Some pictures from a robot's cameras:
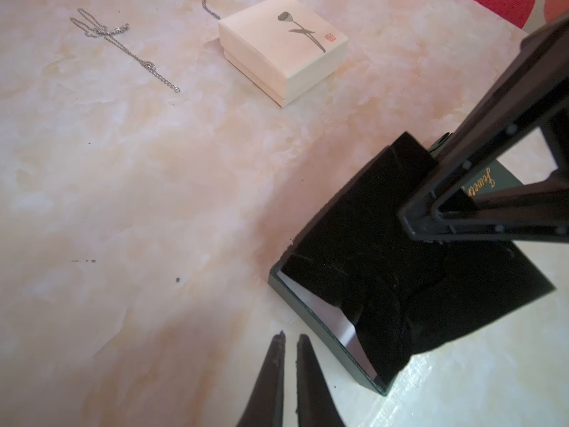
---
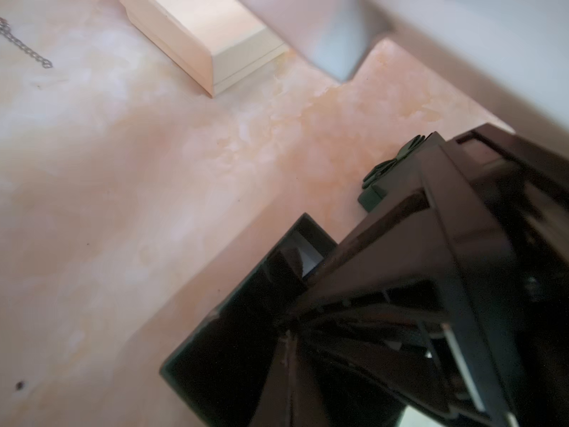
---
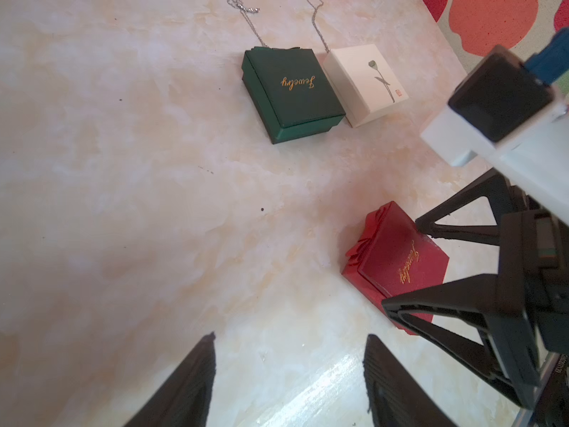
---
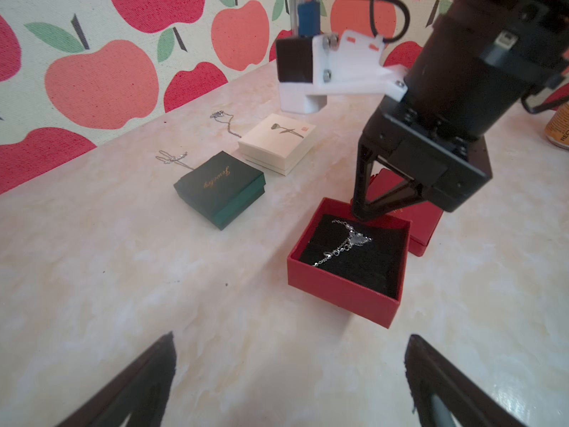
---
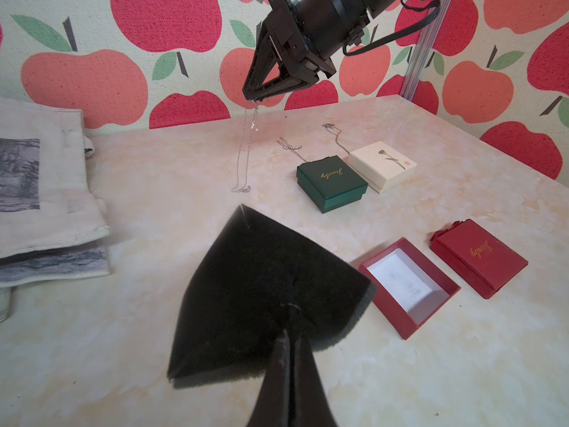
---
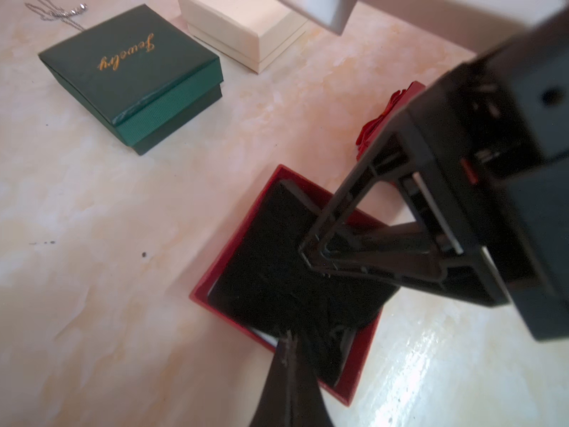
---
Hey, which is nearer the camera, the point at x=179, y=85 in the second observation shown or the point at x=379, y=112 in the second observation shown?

point at x=179, y=85 in the second observation shown

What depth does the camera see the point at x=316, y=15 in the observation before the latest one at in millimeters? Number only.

204

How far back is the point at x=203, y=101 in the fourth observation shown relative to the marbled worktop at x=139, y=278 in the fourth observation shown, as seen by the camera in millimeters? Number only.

269

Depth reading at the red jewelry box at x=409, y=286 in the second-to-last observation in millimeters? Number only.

294

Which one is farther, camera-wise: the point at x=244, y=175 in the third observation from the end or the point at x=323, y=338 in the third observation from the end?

point at x=244, y=175 in the third observation from the end

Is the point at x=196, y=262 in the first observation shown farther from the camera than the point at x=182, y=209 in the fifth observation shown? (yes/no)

No

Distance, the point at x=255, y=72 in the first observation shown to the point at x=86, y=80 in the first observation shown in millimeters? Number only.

149

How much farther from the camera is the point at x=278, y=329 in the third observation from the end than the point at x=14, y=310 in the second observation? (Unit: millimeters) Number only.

116

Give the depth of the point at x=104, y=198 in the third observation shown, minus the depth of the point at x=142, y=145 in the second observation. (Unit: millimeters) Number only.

36

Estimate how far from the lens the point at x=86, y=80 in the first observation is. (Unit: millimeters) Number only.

215

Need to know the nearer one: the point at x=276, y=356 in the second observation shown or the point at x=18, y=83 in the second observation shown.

point at x=276, y=356 in the second observation shown

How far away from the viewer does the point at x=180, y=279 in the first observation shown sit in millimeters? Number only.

158

